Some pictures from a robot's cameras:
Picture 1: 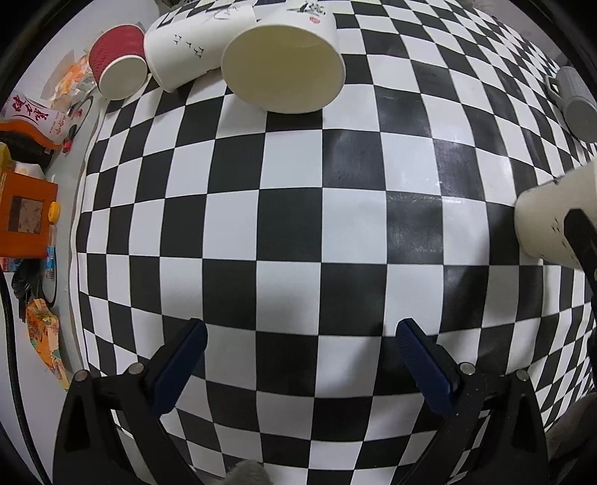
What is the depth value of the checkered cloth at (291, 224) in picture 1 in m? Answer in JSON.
{"value_m": 0.15}
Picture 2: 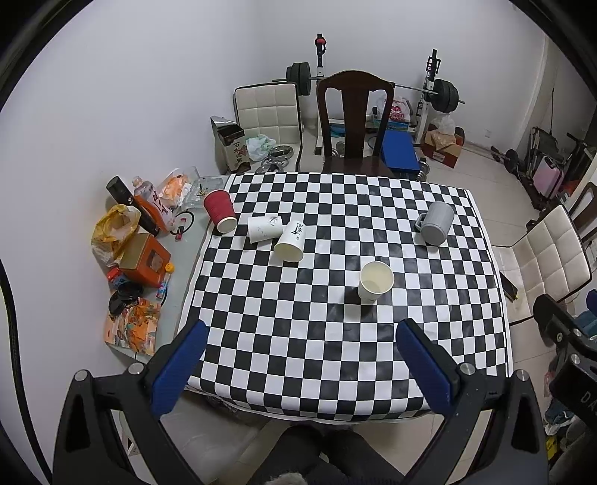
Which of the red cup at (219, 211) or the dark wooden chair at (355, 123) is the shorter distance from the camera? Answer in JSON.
{"value": "red cup"}
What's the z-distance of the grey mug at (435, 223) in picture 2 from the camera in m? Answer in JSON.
{"value_m": 0.54}
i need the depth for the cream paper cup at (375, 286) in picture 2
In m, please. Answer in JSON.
{"value_m": 0.48}
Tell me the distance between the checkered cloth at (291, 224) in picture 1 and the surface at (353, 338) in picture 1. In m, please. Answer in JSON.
{"value_m": 0.09}
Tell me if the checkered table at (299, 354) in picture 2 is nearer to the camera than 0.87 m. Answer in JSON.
{"value": true}
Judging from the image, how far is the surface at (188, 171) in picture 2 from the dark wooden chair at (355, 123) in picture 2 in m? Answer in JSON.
{"value_m": 0.95}
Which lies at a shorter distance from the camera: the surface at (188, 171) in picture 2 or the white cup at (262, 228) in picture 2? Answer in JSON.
{"value": "white cup at (262, 228) in picture 2"}
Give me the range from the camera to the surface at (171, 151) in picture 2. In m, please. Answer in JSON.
{"value_m": 0.79}
